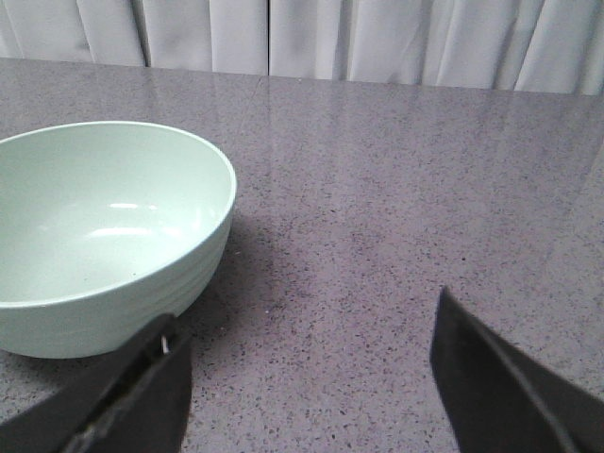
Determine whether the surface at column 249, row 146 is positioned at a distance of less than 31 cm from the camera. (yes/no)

no

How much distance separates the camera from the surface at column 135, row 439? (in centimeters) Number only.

8.5

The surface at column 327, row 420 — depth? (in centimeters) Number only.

28.5

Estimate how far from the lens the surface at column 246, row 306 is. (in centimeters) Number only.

35.6

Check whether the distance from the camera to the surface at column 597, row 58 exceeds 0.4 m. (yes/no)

yes

